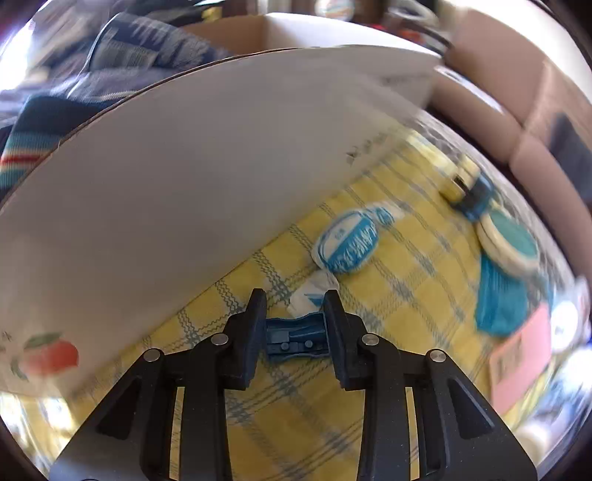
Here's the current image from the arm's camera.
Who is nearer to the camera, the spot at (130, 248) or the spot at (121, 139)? the spot at (121, 139)
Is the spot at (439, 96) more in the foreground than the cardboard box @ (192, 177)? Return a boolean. false
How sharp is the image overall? Somewhat soft and blurry
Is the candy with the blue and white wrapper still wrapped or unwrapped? Still wrapped
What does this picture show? A black two-fingered gripper is around a small dark blue object on a yellow checked cloth, with a wrapped candy, a white cardboard box and other small items nearby.
